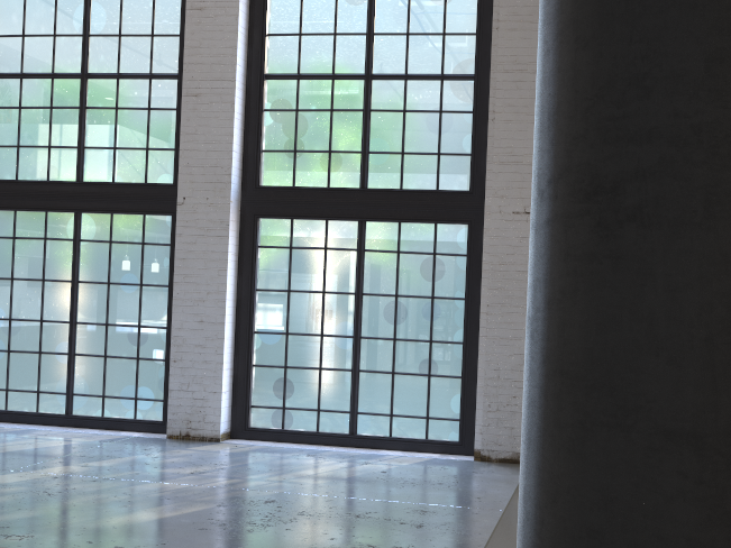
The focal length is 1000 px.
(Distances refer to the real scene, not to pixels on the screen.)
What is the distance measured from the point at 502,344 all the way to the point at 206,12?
170 inches

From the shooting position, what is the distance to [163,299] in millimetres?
10235

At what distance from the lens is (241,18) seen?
9.85m

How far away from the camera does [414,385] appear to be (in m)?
9.57

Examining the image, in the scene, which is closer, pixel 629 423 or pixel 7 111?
pixel 629 423

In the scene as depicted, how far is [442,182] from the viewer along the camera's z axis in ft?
31.4

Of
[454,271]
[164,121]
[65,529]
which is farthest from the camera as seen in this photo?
[164,121]

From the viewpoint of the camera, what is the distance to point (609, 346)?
1472 millimetres

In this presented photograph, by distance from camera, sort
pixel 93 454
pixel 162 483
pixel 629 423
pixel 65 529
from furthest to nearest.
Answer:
pixel 93 454, pixel 162 483, pixel 65 529, pixel 629 423

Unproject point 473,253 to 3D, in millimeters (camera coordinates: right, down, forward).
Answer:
(1024, -197, 9403)

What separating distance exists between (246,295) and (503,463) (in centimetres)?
302

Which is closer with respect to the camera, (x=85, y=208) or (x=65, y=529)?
(x=65, y=529)

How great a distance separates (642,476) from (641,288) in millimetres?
277

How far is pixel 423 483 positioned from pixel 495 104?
11.6 feet

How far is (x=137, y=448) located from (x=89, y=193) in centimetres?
280

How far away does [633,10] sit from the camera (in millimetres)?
1469

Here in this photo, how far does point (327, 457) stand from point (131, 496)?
2.31m

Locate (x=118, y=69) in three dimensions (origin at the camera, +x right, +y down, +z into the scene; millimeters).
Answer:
(-2513, -2092, 10413)

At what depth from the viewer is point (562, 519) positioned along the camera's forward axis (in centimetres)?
152

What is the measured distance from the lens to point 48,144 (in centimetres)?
1058

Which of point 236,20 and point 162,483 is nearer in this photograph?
point 162,483

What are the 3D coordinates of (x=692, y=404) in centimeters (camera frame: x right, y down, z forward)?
(47, 19, 141)

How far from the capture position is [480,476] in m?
8.27
